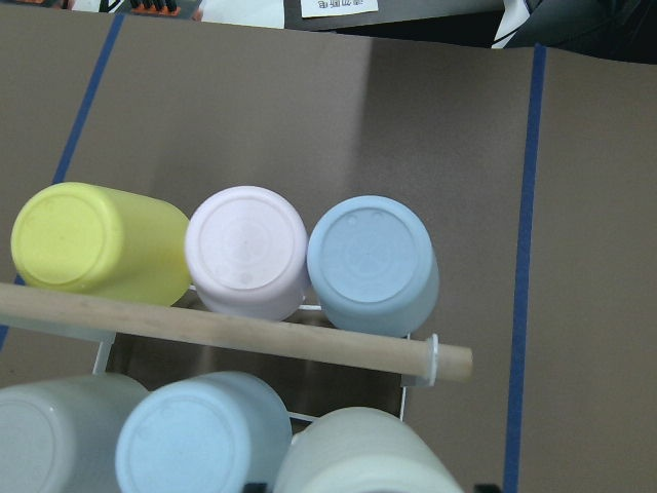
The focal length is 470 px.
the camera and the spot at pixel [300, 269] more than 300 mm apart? nope
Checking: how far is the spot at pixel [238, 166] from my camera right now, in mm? 412 mm
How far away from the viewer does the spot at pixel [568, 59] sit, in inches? 16.6 in
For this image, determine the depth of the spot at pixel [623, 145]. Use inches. 15.6 in
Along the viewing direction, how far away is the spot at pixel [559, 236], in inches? 14.8 in
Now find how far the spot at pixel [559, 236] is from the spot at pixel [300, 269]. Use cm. 24.7 cm
